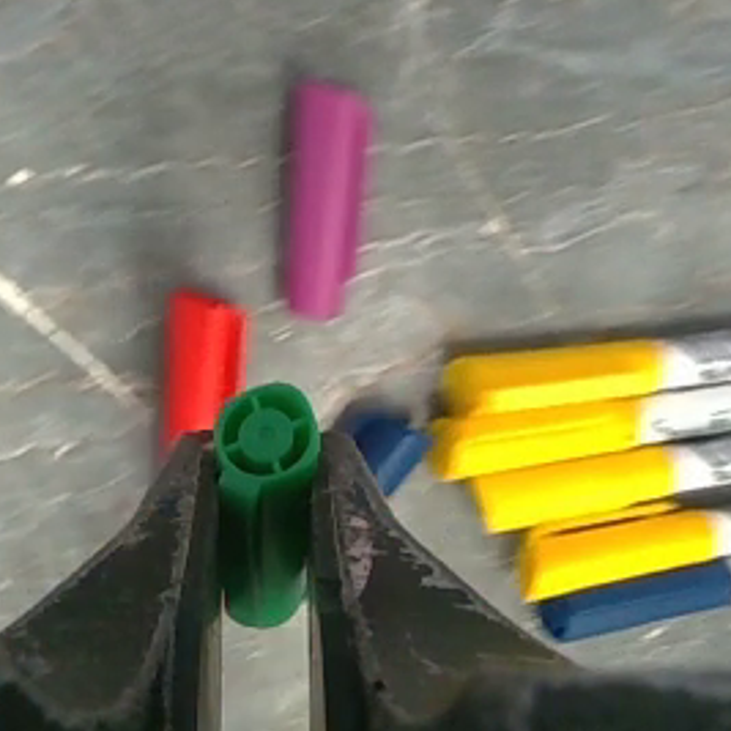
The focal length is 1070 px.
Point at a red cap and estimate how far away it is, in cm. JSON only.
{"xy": [203, 332], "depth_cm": 18.9}
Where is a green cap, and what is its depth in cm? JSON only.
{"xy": [264, 436], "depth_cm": 12.1}
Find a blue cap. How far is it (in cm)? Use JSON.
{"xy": [702, 587], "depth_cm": 22.3}
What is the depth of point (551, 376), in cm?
20.3
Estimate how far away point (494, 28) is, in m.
0.197
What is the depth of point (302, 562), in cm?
13.2
